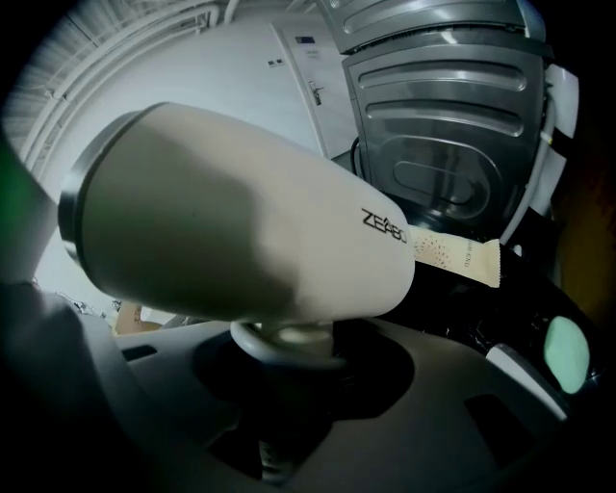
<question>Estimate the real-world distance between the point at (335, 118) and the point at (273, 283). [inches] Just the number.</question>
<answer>96.5</answer>
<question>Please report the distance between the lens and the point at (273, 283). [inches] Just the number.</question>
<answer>2.2</answer>
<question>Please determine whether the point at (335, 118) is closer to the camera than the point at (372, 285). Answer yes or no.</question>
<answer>No</answer>
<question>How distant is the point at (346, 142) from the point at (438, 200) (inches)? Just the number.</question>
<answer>85.8</answer>
